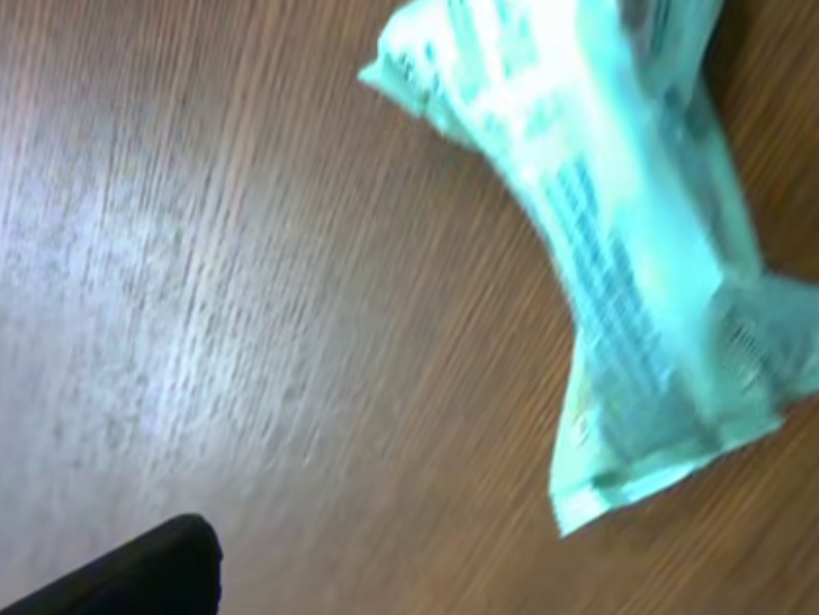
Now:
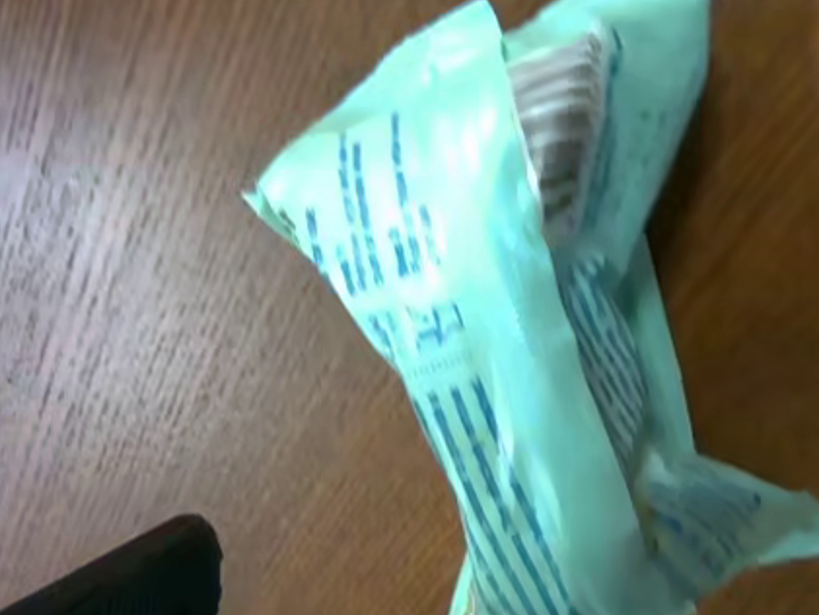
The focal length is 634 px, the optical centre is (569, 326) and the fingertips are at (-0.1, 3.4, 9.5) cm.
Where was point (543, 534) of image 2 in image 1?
[643, 294]
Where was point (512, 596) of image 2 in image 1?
[618, 368]
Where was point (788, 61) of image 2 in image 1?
out of view
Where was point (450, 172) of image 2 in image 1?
out of view
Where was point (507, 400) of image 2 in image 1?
[604, 168]
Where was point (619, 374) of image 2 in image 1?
[695, 174]
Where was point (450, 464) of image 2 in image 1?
[559, 240]
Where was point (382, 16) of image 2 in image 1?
out of view
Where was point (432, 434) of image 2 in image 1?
[542, 216]
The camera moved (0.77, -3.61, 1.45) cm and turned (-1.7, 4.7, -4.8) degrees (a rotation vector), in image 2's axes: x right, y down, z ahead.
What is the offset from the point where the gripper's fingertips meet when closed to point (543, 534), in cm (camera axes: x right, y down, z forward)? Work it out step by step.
Match in image 1: (643, 294)
Lens distortion: small
With the camera's turn undone = (643, 294) rotated by (1.7, -4.7, 4.8) degrees = (594, 279)
Disparity in y = 279 - 534 = -255 px
Pixels from centre = 279 - 326 = -47 px
Depth = (focal length * move down - pixels from centre * move ahead) / disparity = (634 * (-3.61) - (-47) * 1.45) / (-255) = (-2288.74 - (-68.15)) / (-255) = -2220.59 / (-255) = 8.7 cm
Right of the camera = (x - centre x) * depth / focal length = (543 - 569) * 8.7 / 634 = -0.4 cm
Down from the camera = (y - centre y) * depth / focal length = (534 - 326) * 8.7 / 634 = 2.9 cm
From the fingertips = (right, down, depth) - fingertips = (-0.4, 2.9, 8.7) - (-0.1, 3.4, 9.5) = (-0.3, -0.5, -0.8) cm
Would the fingertips close on that exact spot? yes
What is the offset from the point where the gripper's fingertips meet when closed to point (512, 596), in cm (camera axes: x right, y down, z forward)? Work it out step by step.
Match in image 1: (618, 368)
Lens distortion: small
With the camera's turn undone = (618, 368) rotated by (1.7, -4.7, 4.8) degrees = (563, 351)
Disparity in y = 351 - 596 = -245 px
Pixels from centre = 351 - 326 = 25 px
Depth = (focal length * move down - pixels from centre * move ahead) / disparity = (634 * (-3.61) - 25 * 1.45) / (-245) = (-2288.74 - 36.25) / (-245) = -2324.99 / (-245) = 9.5 cm
Right of the camera = (x - centre x) * depth / focal length = (512 - 569) * 9.5 / 634 = -0.9 cm
Down from the camera = (y - centre y) * depth / focal length = (596 - 326) * 9.5 / 634 = 4.0 cm
From the fingertips = (right, down, depth) - fingertips = (-0.9, 4.0, 9.5) - (-0.1, 3.4, 9.5) = (-0.8, 0.6, 0.0) cm
Would the fingertips close on that exact spot? yes
